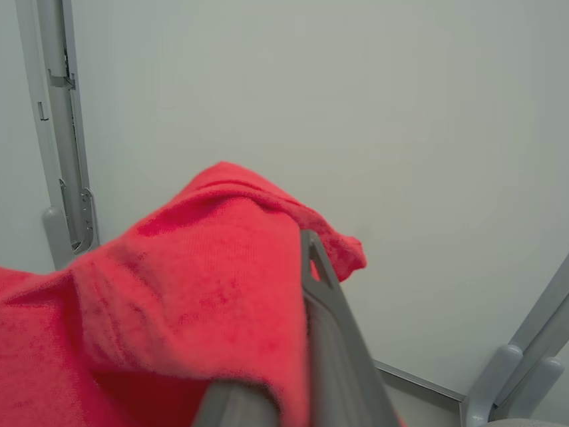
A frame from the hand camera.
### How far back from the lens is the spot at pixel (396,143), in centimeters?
48.4

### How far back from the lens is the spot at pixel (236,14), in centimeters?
50.8

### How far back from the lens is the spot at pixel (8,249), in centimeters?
59.9

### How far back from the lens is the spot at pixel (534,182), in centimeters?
43.0

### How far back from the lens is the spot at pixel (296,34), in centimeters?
48.8

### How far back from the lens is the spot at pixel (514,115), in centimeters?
41.9

